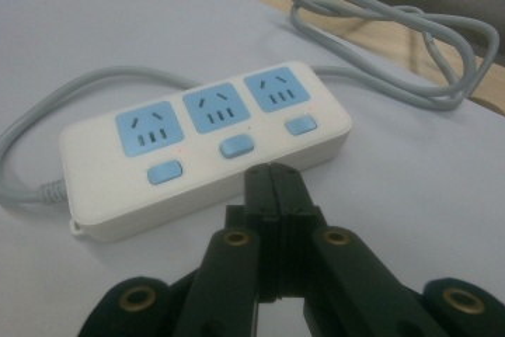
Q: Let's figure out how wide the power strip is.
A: ~7.4 centimetres.
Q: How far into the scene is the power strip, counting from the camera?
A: ~17.4 centimetres.
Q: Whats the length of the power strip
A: ~16.7 centimetres.
